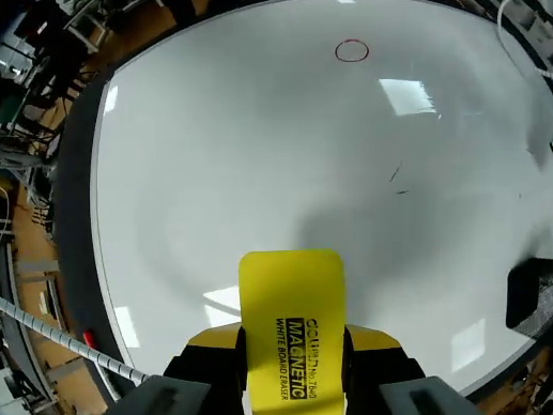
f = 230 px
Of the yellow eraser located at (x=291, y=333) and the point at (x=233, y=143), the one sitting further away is the point at (x=233, y=143).
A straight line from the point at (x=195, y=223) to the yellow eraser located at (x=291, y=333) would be 14 cm long.
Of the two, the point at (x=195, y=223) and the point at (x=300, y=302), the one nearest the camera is the point at (x=300, y=302).
